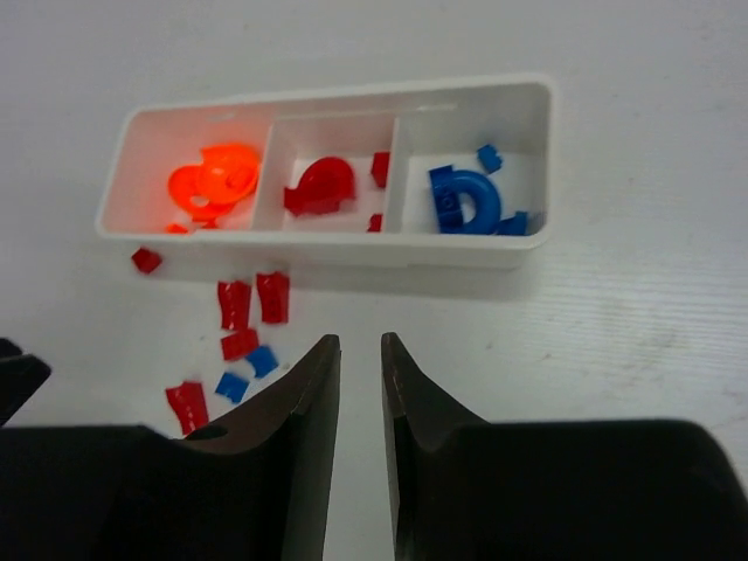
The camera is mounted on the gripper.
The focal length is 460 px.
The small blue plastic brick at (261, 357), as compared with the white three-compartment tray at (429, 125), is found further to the left in the image.
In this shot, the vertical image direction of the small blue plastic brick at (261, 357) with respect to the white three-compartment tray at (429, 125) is down.
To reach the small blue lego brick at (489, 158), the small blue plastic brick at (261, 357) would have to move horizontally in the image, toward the right.
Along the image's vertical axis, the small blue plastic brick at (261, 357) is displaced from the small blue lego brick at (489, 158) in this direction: down.
